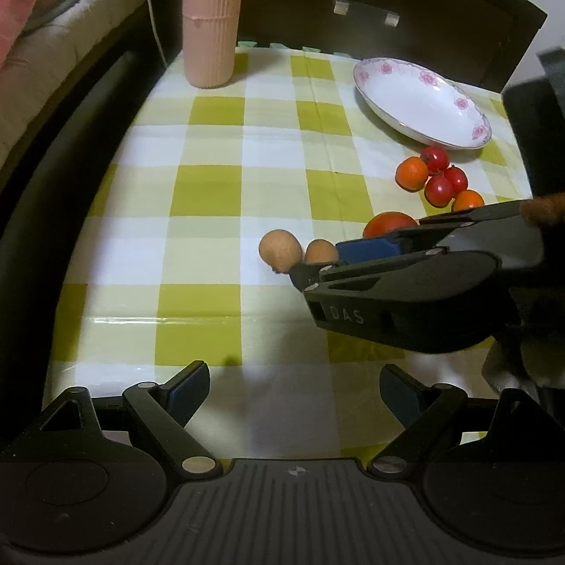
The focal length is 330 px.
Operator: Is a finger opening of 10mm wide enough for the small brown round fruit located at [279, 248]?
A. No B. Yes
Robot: A.
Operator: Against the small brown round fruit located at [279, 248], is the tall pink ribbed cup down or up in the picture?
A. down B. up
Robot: B.
